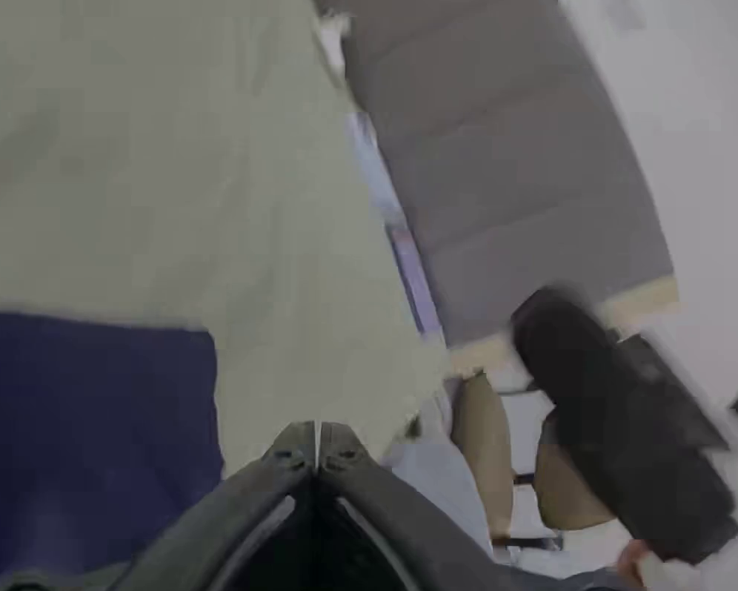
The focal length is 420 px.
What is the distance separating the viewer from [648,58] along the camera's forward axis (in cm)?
145.3

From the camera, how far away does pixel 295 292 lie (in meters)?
0.380

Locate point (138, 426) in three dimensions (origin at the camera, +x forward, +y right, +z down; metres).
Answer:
(0.204, -0.125, 0.076)

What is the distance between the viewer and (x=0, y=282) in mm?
147

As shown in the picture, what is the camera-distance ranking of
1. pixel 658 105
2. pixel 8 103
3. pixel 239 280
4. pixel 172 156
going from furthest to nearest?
1. pixel 658 105
2. pixel 239 280
3. pixel 172 156
4. pixel 8 103

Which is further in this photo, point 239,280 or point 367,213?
point 367,213

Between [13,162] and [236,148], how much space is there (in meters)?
0.212

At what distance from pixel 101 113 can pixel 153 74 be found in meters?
0.075

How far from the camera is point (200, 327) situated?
267mm

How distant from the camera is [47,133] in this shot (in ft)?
0.592

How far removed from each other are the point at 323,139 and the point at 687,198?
182.1cm

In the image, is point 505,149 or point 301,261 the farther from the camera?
point 505,149

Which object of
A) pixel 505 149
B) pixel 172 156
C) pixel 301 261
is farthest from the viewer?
pixel 505 149

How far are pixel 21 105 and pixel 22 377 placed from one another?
0.151 meters

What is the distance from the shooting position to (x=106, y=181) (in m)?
0.217

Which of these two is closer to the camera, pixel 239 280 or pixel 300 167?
pixel 239 280

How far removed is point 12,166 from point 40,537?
188 mm

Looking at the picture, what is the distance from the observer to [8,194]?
156mm

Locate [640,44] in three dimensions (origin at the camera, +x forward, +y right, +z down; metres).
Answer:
(1.450, 1.284, -1.088)

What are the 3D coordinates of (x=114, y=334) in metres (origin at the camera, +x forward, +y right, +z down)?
(0.204, -0.139, 0.024)

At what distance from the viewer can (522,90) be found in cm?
55.4

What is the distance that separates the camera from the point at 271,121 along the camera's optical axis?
418 millimetres

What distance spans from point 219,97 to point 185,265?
0.181 m
